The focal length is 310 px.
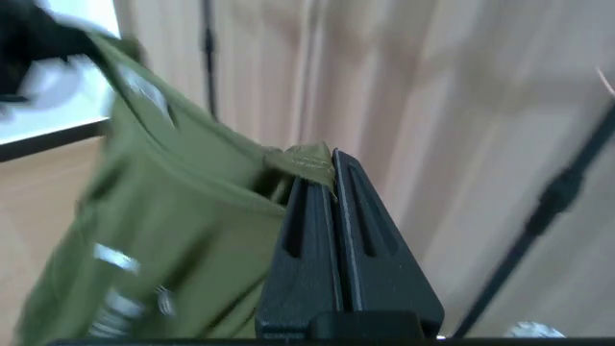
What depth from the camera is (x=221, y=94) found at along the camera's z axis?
1078mm

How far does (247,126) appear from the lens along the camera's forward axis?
1162 millimetres

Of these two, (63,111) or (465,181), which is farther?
(63,111)

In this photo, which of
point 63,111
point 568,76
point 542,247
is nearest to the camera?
point 568,76

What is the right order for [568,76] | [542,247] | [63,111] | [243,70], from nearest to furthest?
[568,76], [542,247], [243,70], [63,111]

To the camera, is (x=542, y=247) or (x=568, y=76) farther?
(x=542, y=247)

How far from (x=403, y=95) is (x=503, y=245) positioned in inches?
17.63

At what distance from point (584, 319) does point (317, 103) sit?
824 mm

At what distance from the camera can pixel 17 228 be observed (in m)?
1.241

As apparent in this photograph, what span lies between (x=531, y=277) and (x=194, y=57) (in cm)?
119.9

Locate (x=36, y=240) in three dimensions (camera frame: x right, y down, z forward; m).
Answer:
(-1.034, 0.256, 1.195)

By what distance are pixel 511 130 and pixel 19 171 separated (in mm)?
2001

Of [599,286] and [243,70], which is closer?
[599,286]

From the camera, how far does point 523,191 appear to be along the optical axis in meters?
0.688

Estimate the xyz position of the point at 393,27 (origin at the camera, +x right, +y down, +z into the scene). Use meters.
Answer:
(0.189, -0.316, 0.672)

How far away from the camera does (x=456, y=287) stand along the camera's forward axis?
0.923m

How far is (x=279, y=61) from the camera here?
872 mm

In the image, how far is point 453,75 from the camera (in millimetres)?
666

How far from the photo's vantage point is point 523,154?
2.136 ft

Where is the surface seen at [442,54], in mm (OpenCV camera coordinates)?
(287, -252, 656)

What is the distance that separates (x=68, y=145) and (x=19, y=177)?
27.5 centimetres

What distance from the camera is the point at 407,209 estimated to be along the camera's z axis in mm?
894

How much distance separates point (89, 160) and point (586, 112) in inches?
75.52
